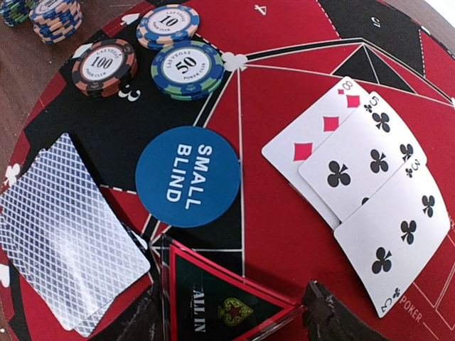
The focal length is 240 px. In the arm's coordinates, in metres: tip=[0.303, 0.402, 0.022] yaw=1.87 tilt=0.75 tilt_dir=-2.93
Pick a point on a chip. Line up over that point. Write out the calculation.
Chip: at (188, 67)
Where the gripper would land: (234, 297)
Gap right in the picture: about -0.023 m
Gap up in the picture: about 0.114 m
Picture right, in the arm's axes = (cos(yaw), sin(yaw)) = (cos(1.87), sin(1.87)) = (-0.295, 0.956)
Picture up, in the arm's axes = (-sin(yaw), cos(yaw)) = (-0.956, -0.295)
Move = gap right * picture right + gap up * picture up = -0.023 * (-0.295, 0.956) + 0.114 * (-0.956, -0.295) = (-0.102, -0.056) m
Target = tip + move = (0.303, 0.402) + (-0.102, -0.056) = (0.201, 0.346) m
Length of the move = sqrt((-0.102)^2 + (-0.056)^2) = 0.116 m
Lined up already (within 0.02 m)? 0.116 >= 0.02, so no
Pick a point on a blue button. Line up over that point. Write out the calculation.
Blue button: at (188, 168)
Where the gripper would land: (234, 297)
Gap right in the picture: about -0.020 m
Gap up in the picture: about 0.057 m
Picture right, in the arm's axes = (cos(yaw), sin(yaw)) = (cos(1.87), sin(1.87)) = (-0.295, 0.956)
Picture up, in the arm's axes = (-sin(yaw), cos(yaw)) = (-0.956, -0.295)
Move = gap right * picture right + gap up * picture up = -0.020 * (-0.295, 0.956) + 0.057 * (-0.956, -0.295) = (-0.049, -0.036) m
Target = tip + move = (0.303, 0.402) + (-0.049, -0.036) = (0.254, 0.366) m
Length of the move = sqrt((-0.049)^2 + (-0.036)^2) = 0.061 m
Lined up already (within 0.02 m)? 0.061 >= 0.02, so no
